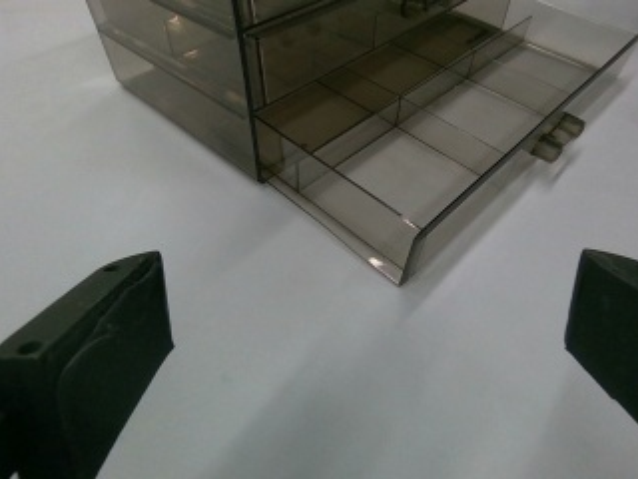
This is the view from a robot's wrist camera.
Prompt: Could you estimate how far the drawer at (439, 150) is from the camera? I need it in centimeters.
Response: 22.6

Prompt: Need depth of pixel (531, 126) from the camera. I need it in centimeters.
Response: 24.1

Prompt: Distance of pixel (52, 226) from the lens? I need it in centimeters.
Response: 18.8

